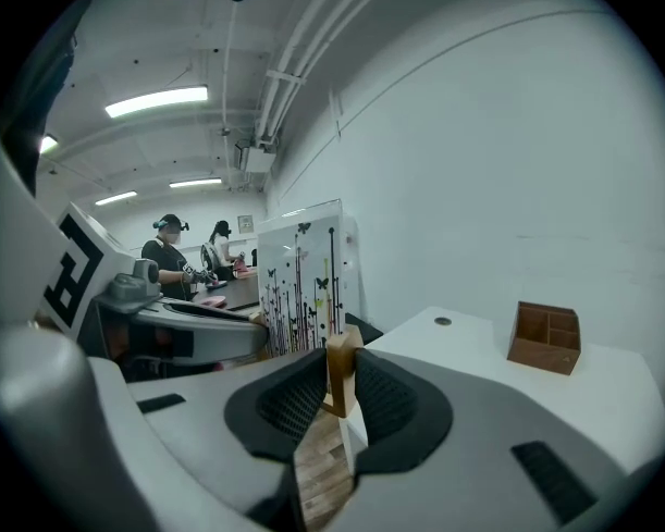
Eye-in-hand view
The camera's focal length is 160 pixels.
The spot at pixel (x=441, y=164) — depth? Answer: 676 mm
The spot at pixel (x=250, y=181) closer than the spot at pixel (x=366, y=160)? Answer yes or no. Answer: no
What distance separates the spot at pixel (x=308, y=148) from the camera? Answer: 1897 mm
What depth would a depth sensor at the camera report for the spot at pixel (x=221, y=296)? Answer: 1088 mm
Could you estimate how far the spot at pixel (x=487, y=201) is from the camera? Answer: 534 mm
